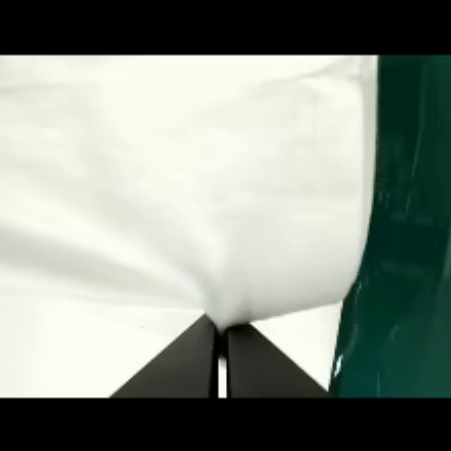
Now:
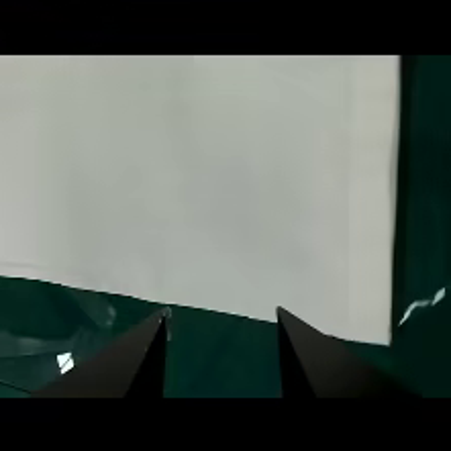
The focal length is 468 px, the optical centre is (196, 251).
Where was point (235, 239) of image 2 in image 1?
out of view
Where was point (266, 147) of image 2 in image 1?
out of view
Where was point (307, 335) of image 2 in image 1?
on the gripper
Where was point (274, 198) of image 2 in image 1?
out of view
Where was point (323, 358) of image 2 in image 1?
on the gripper
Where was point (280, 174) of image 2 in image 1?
out of view
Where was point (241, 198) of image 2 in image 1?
out of view
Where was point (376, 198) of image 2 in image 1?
out of view
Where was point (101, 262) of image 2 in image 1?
out of view
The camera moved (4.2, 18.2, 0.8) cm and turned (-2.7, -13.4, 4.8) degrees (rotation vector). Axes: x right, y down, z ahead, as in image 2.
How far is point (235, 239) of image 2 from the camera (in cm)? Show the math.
Match in image 1: out of view, so can't triangulate
Depth by eye ~ 31.2 cm
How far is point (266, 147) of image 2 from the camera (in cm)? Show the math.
Match in image 1: out of view, so can't triangulate
Depth by eye ~ 28.2 cm
